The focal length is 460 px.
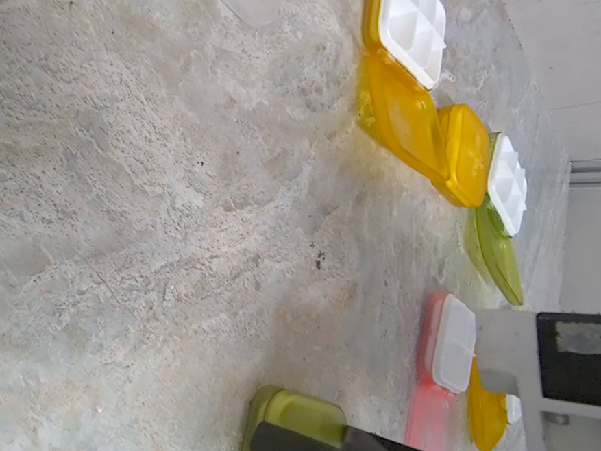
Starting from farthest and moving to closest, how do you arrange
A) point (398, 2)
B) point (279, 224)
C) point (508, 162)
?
point (508, 162), point (398, 2), point (279, 224)

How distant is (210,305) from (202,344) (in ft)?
0.055

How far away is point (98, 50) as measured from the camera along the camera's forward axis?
160 millimetres

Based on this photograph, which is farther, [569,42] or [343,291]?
[569,42]

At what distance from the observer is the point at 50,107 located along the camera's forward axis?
0.144 m

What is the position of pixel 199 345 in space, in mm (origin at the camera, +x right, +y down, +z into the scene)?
(-46, 51, 209)

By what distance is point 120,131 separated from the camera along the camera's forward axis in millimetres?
170

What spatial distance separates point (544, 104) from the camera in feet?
2.405

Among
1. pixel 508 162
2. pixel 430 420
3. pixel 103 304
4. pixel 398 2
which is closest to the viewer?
pixel 103 304

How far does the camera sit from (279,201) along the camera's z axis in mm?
257

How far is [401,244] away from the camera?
0.379 m

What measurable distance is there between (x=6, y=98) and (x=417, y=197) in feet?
1.066

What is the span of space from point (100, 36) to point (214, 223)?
0.094 m

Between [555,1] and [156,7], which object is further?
[555,1]

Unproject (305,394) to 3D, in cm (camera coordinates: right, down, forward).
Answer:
(-0.1, 8.1, 25.8)

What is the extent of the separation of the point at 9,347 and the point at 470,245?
43.4 centimetres

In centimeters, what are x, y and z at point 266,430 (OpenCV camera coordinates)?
(-1.8, 8.7, 22.3)

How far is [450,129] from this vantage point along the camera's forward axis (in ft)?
1.388

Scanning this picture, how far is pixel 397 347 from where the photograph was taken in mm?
375

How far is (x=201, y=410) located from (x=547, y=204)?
64.7 cm

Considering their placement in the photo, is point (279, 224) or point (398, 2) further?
point (398, 2)

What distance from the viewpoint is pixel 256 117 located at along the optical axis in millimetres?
240

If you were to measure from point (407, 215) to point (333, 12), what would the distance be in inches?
6.07
